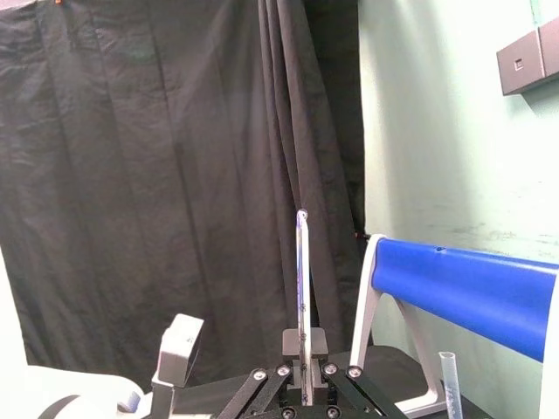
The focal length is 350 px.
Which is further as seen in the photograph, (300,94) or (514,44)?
(300,94)

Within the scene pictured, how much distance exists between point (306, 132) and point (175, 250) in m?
0.611

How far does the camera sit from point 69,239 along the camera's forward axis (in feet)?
3.859

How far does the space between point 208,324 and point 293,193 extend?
546mm

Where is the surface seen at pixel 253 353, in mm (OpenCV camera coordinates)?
(-99, 467, 1159)

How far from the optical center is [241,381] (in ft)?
2.235

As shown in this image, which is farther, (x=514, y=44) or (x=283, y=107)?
(x=283, y=107)

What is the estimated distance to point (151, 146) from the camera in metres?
1.164

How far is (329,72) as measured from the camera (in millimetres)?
1118

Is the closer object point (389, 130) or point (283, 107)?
point (283, 107)

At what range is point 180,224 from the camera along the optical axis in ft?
3.821

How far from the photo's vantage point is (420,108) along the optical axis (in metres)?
0.963

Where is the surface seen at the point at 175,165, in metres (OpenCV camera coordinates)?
(-0.365, -0.168, 1.163)

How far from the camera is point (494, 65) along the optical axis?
70.2 centimetres

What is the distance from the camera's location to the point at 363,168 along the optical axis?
3.739 feet

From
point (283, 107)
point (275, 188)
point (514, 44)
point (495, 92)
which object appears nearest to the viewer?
point (514, 44)

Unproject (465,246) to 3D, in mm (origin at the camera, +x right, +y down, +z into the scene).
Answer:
(466, 81, 875)

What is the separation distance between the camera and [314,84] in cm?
91.2

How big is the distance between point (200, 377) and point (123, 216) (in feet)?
2.008

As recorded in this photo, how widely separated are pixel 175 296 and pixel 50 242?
0.474m

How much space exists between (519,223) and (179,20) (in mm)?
1172

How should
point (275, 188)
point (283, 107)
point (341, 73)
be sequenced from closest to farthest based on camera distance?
1. point (283, 107)
2. point (275, 188)
3. point (341, 73)

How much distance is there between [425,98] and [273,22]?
0.469 m
